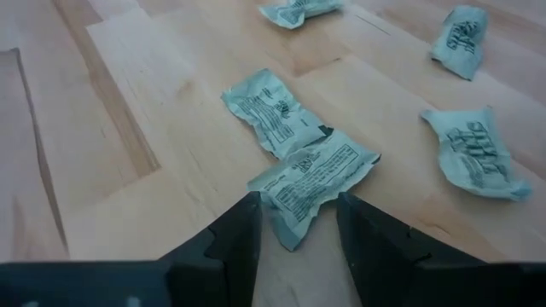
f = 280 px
> Which way and how far, horizontally and vertically, to line the fingers up with the sachet at (x=312, y=181)?
right 0.5 centimeters, then up 0.8 centimeters
